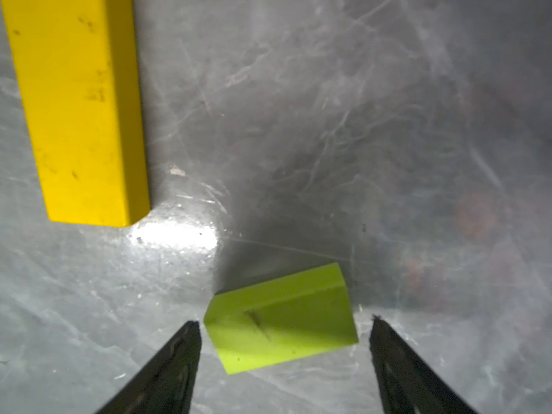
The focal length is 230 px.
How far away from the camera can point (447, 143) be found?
8.7 cm

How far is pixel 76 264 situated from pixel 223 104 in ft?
0.31

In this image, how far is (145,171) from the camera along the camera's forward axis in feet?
0.29

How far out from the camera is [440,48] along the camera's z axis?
0.08 metres

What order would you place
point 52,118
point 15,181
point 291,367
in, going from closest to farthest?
point 52,118 → point 15,181 → point 291,367

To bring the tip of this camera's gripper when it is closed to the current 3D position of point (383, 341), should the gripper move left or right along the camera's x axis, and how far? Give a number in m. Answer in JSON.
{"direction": "right", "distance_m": 0.038}

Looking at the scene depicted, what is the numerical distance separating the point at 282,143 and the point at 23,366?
17.5 cm

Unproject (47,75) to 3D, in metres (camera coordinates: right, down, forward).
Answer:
(-0.070, -0.037, 0.070)

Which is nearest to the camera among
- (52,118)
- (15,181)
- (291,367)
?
(52,118)

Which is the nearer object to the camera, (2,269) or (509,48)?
(509,48)

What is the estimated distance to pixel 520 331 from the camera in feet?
0.37

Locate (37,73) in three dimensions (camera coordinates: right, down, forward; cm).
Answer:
(-7.3, -3.8, 7.0)

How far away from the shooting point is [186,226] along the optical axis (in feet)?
0.33

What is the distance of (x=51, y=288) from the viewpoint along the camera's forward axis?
0.11 m

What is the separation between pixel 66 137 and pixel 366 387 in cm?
16.9

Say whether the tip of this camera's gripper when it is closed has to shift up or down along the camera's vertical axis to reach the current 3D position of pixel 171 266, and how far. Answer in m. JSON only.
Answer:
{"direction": "up", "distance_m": 0.024}

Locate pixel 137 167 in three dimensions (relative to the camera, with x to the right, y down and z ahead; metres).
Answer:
(-0.051, -0.013, 0.085)

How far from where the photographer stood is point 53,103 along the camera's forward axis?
0.07 meters

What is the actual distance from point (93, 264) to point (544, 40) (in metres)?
0.19

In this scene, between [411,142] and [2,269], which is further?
[2,269]

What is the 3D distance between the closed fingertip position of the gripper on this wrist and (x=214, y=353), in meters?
0.04

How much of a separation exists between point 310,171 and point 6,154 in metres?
0.12

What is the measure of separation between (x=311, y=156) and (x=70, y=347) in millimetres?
150

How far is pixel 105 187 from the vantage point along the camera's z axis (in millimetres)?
81

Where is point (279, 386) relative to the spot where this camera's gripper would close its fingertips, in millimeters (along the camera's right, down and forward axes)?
(2, 41, 30)

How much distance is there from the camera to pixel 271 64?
0.261 ft

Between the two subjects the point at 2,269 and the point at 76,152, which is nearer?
the point at 76,152
